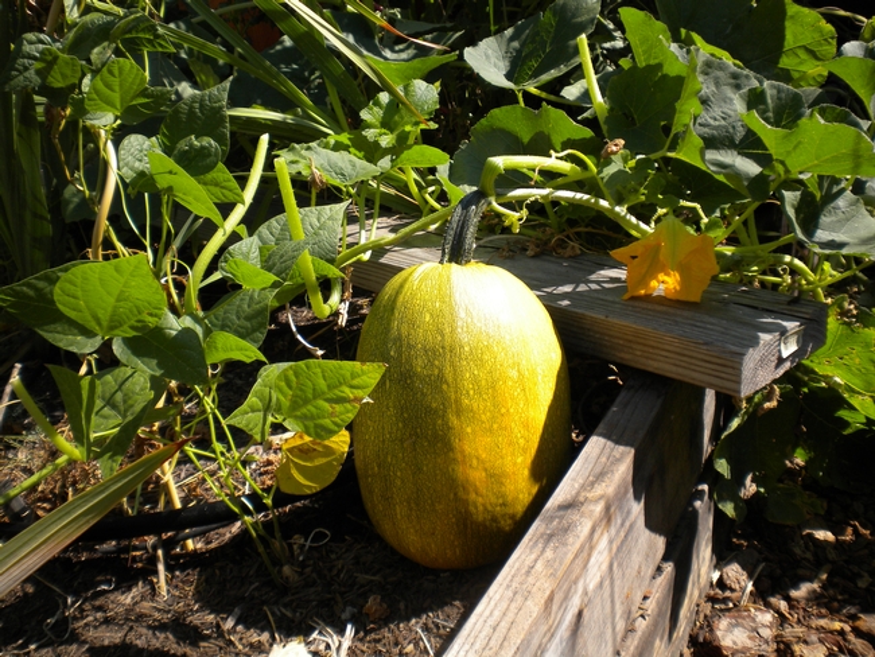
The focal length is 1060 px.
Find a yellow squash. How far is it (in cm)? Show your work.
Pixel: (461, 413)
Opposite edges: (452, 567), (471, 263)
Apparent size = sqrt((471 - 452)^2 + (567 - 263)^2) = 305 px
Real size: about 23.2 cm
Depth = focal length * real size / apparent size = 1060 * 23.2 / 305 = 80.6 cm
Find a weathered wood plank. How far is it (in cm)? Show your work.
Pixel: (648, 323)
Opposite edges: (357, 263), (809, 352)
Apparent size = sqrt((809 - 357)^2 + (352 - 263)^2) = 461 px
Real size: about 37.2 cm
Depth = focal length * real size / apparent size = 1060 * 37.2 / 461 = 85.5 cm
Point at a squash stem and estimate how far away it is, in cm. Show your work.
Pixel: (299, 236)
Opposite edges: (277, 158), (322, 318)
Apparent size = sqrt((322 - 277)^2 + (318 - 158)^2) = 166 px
Real size: about 12.9 cm
Depth = focal length * real size / apparent size = 1060 * 12.9 / 166 = 82.4 cm
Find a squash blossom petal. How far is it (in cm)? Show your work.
Pixel: (669, 263)
Opposite edges: (614, 257), (716, 260)
Apparent size = sqrt((716 - 614)^2 + (260 - 257)^2) = 102 px
Real size: about 8.4 cm
Depth = focal length * real size / apparent size = 1060 * 8.4 / 102 = 87.3 cm
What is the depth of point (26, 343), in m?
1.133
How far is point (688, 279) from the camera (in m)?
0.865
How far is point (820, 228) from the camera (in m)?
0.826
